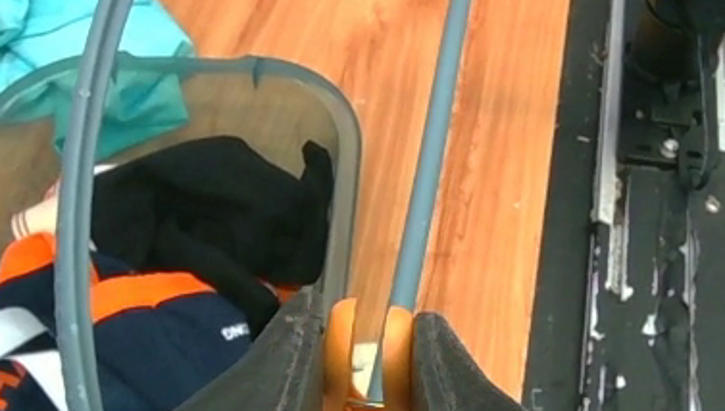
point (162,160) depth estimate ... 473 mm
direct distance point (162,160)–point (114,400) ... 139 mm
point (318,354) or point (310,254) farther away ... point (310,254)
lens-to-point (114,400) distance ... 403 mm
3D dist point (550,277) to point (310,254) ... 167 mm
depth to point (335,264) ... 460 mm
